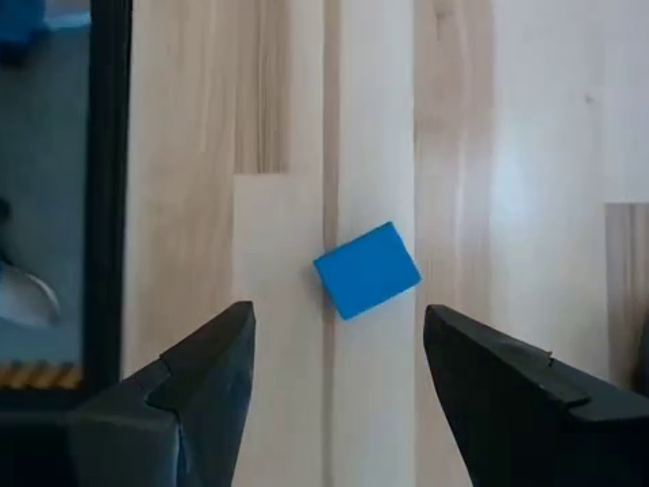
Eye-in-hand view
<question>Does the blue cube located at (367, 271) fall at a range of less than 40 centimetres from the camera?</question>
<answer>yes</answer>
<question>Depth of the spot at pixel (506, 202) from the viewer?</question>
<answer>21.3 centimetres</answer>
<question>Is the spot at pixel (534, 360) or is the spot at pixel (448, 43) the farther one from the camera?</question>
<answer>the spot at pixel (448, 43)</answer>
